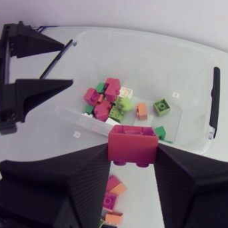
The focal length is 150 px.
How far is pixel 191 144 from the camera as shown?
204mm

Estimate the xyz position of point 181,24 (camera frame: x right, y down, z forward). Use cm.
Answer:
(23.6, -32.3, 43.9)

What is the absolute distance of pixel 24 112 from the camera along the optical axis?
0.153 metres

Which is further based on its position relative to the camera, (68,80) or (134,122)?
(134,122)

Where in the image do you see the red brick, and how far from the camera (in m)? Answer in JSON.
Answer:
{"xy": [133, 144], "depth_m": 0.092}

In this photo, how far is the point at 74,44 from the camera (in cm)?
28.3

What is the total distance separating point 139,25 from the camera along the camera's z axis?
0.526m

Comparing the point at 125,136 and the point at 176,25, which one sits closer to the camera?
the point at 125,136

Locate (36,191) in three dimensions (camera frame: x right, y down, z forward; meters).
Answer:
(-0.026, 0.026, 0.041)

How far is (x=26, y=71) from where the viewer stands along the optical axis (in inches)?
22.18

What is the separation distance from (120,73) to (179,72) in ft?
0.462

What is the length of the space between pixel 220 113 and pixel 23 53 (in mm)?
452

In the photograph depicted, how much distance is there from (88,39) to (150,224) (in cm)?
42.2

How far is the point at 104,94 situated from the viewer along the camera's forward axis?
388 mm

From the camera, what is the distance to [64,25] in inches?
26.84

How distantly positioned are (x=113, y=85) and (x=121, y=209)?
281 mm

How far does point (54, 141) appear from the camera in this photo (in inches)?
15.35
